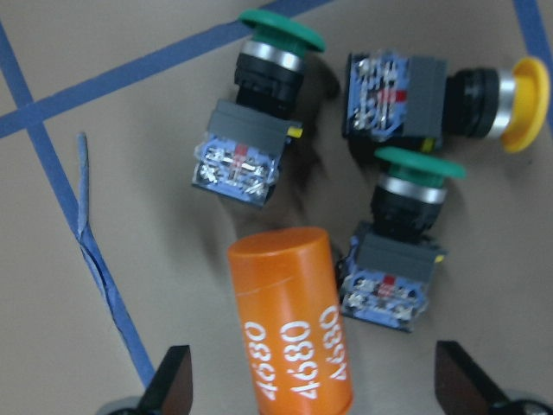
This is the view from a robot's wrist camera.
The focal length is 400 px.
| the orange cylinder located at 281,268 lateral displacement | Left by 1.1 centimeters |
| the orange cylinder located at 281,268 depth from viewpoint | 15.9 centimeters |
